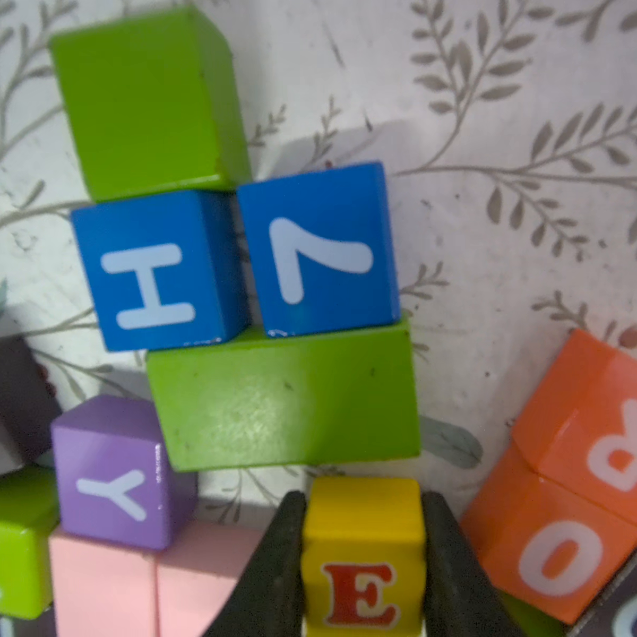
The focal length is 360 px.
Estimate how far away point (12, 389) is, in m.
0.093
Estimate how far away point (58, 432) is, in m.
0.087
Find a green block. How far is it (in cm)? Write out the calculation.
Position in the image: (259, 401)
Endpoints: (155, 402), (414, 388)
Apparent size = √((414 − 155)² + (402 − 388)²) = 259 px
True size ≈ 5.9 cm
Distance = focal length × true size / apparent size = 360 × 5.9 / 259 = 8.2 cm
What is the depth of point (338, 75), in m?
0.078
